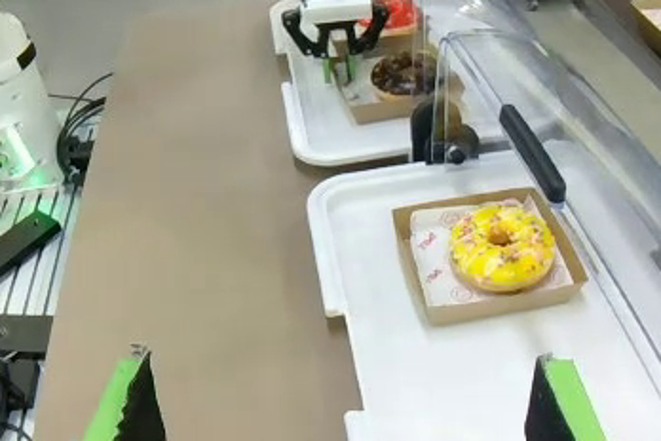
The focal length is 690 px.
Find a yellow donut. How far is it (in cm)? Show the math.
Location: (504, 248)
Opposite edges: (451, 248), (555, 248)
Span in the image = 555 - 451 = 104 px
Actual span ≈ 9.2 cm
Depth = focal length · actual span / span in the image = 690 · 9.2 / 104 = 61.0 cm
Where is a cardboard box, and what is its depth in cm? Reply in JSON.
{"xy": [536, 299], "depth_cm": 54.9}
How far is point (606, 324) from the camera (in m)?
0.531
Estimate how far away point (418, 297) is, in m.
0.582
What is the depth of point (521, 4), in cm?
301.7
